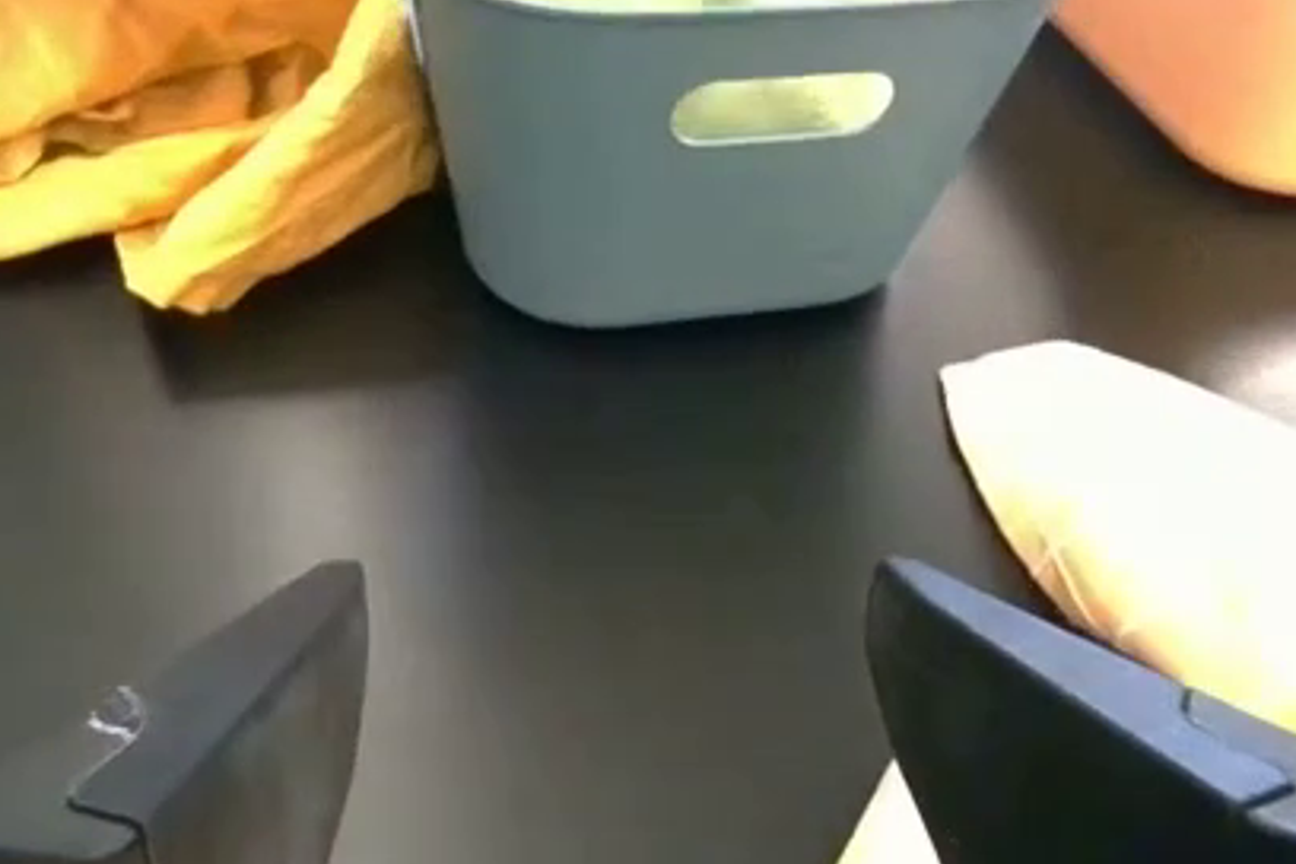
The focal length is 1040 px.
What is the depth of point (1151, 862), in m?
0.066
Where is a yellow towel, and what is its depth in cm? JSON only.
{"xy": [138, 74], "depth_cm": 35.9}
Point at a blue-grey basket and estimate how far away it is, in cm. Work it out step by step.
Location: (636, 227)
Opposite edges: (433, 100), (992, 100)
Apparent size = 992 − 433 = 559 px
Real size ≈ 15.7 cm
Distance = focal length × real size ÷ apparent size = 1040 × 15.7 ÷ 559 = 29.2 cm
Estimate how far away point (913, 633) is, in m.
0.096
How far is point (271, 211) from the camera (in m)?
0.315
